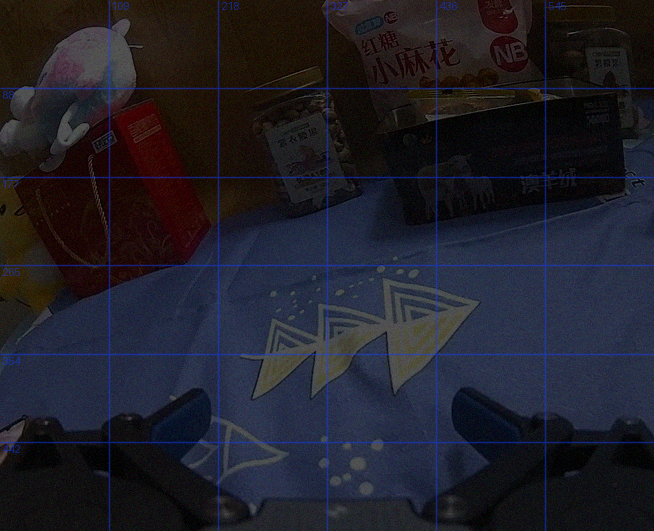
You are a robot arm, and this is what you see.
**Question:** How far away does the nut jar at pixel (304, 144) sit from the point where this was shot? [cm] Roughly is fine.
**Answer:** The nut jar at pixel (304, 144) lies at roughly 39cm from the camera.

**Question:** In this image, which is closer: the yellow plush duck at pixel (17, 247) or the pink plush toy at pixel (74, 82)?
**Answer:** Between the yellow plush duck at pixel (17, 247) and the pink plush toy at pixel (74, 82), the one that comes first in depth is the pink plush toy.

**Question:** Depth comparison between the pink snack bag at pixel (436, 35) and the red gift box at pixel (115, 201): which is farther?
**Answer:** In this photo, of the pink snack bag at pixel (436, 35) and the red gift box at pixel (115, 201), the more distant one is the red gift box.

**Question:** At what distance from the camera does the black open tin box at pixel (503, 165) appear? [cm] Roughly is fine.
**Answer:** Measured from the camera, the black open tin box at pixel (503, 165) is 27cm away.

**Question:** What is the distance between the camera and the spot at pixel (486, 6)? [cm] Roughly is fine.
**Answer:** The spot at pixel (486, 6) appears at a camera distance of 33cm.

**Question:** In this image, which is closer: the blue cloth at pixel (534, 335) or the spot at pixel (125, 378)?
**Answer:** Comparing the blue cloth at pixel (534, 335) and the spot at pixel (125, 378), the smaller distance from the camera belongs to the blue cloth at pixel (534, 335).

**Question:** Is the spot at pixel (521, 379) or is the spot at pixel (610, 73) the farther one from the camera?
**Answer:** Given the spot at pixel (521, 379) and the spot at pixel (610, 73), the farther one from the lens is the spot at pixel (610, 73).

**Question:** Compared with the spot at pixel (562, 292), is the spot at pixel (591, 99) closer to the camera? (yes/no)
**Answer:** no

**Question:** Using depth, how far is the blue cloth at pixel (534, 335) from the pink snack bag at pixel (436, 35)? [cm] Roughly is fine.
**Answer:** The segment joining the blue cloth at pixel (534, 335) and the pink snack bag at pixel (436, 35) has a length of 33cm.

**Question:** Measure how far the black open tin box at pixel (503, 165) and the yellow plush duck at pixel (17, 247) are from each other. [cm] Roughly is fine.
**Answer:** The distance of the black open tin box at pixel (503, 165) from the yellow plush duck at pixel (17, 247) is about 61cm.

